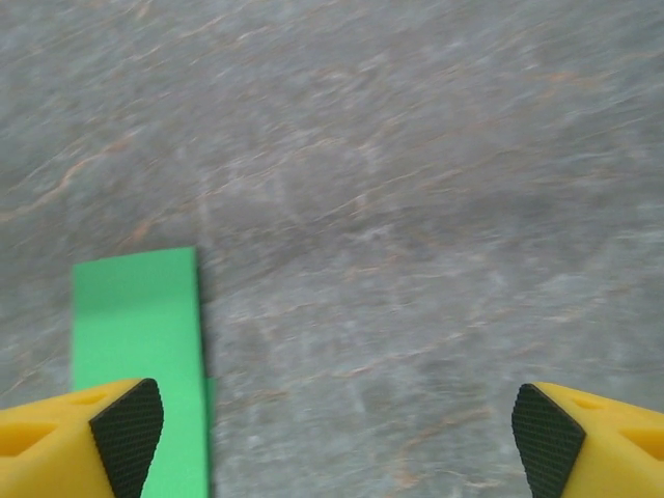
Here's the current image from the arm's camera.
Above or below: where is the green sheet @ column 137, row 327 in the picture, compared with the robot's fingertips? above
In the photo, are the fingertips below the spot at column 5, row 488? no
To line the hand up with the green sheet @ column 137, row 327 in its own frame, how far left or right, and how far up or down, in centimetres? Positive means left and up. [15.0, -11.6]
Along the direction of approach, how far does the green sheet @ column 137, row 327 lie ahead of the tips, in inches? 7.0
